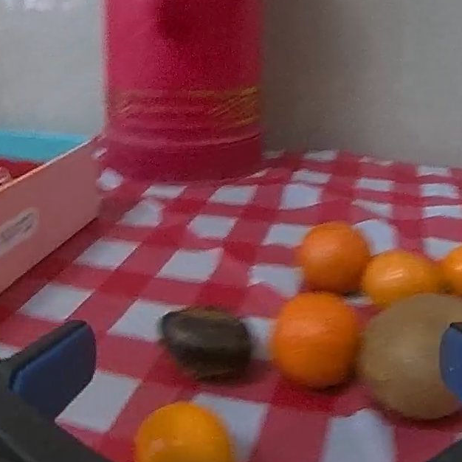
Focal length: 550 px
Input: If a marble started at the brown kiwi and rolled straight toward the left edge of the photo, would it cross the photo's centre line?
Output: Yes.
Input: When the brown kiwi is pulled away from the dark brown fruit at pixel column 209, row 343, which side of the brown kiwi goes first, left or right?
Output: Right.
